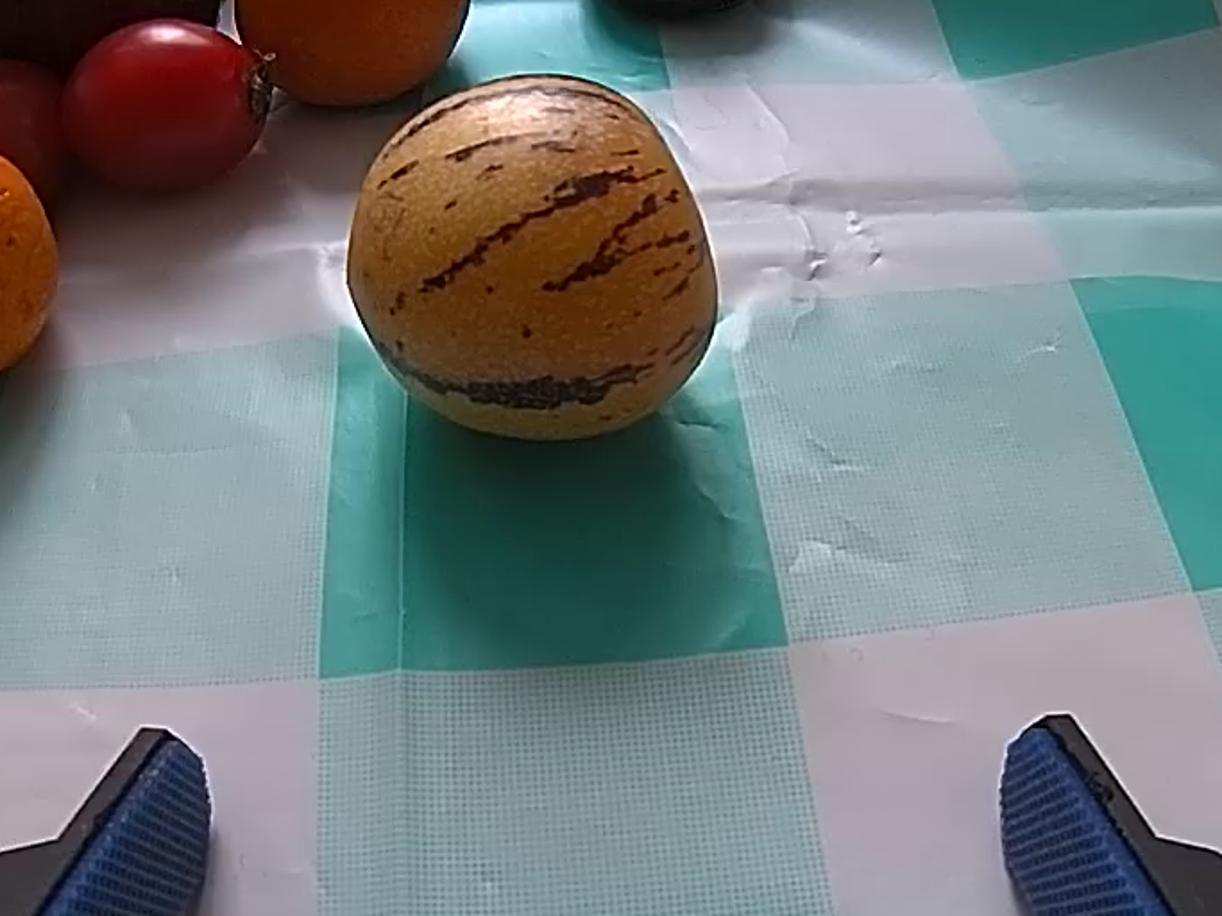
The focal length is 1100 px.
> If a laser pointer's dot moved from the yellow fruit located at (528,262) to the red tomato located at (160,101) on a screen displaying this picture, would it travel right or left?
left
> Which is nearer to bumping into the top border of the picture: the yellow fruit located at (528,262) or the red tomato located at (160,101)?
the red tomato
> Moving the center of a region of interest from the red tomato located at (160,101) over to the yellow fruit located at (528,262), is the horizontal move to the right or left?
right
